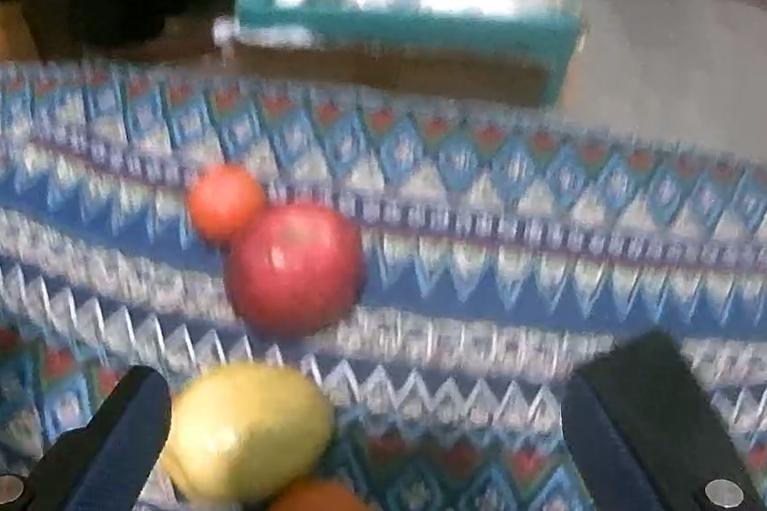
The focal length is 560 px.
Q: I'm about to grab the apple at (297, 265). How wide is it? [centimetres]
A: 6.9 centimetres
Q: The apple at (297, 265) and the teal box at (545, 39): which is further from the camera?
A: the teal box
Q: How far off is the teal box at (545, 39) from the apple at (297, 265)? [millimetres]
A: 395 millimetres
